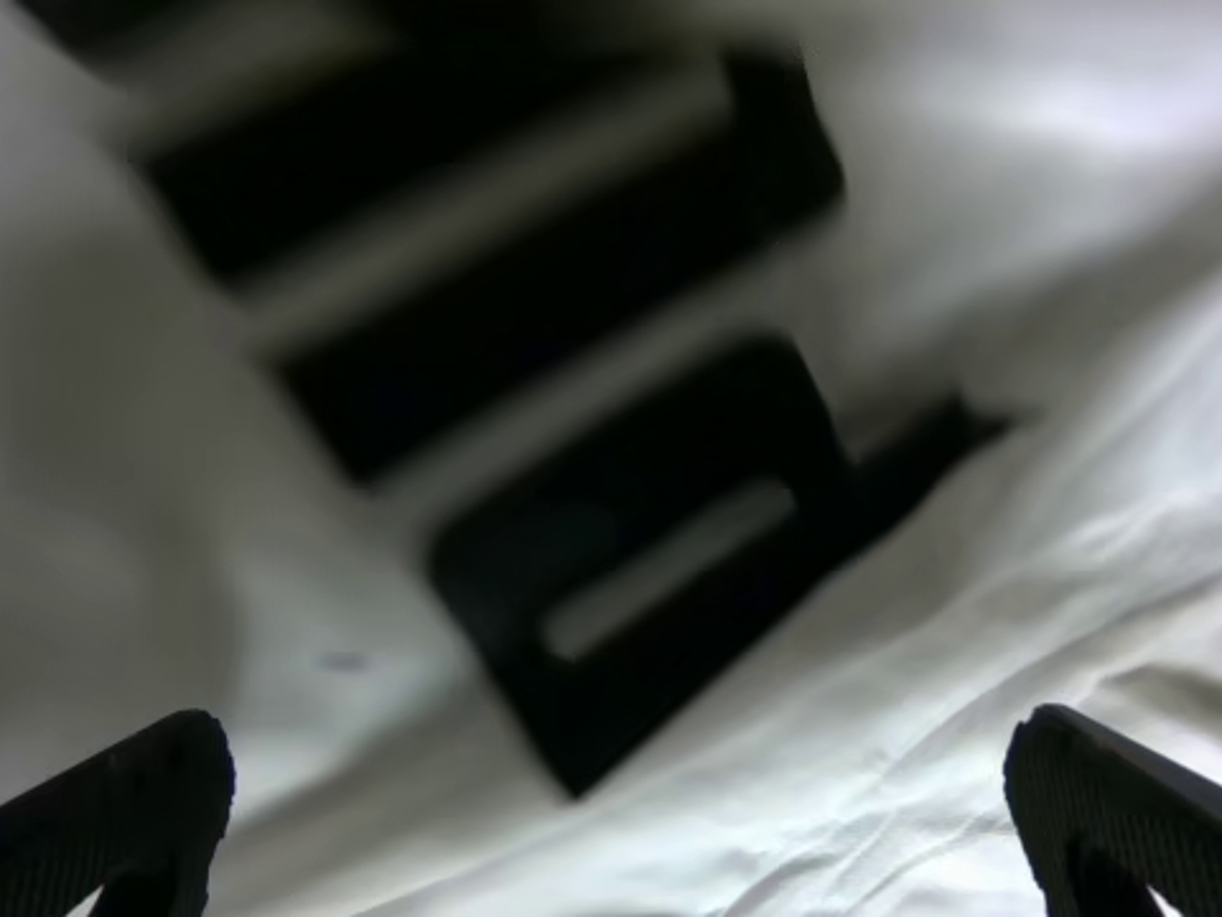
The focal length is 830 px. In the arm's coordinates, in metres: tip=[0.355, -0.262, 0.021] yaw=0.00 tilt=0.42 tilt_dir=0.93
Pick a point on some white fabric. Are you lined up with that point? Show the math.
White fabric: pixel (1129, 243)
Going straight down, the gripper lands at: (568, 670)
Gap right in the image ≈ 0.088 m
Gap up in the image ≈ 0.065 m
Image right, in the arm's axes = (cos(yaw), sin(yaw)) = (cos(0.00), sin(0.00)) = (1.000, 0.000)
Image up, in the arm's axes = (-sin(yaw), cos(yaw)) = (0.000, 1.000)
Move = gap right × image right + gap up × image up = 0.088 × (1.000, 0.000) + 0.065 × (0.000, 1.000) = (0.088, 0.065) m
Target = tip + move = (0.355, -0.262) + (0.088, 0.065) = (0.443, -0.197) m
Length of the move = √(0.088² + 0.065²) = 0.109 m
Lined up (within 0.02 m)? 0.109 ≥ 0.02, so no
